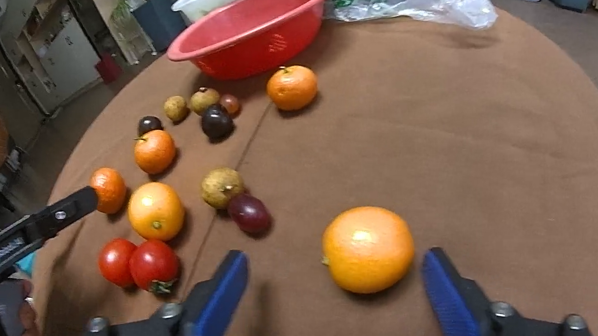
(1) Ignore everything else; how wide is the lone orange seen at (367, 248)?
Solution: 3.7cm
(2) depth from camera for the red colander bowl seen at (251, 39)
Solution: 20.7cm
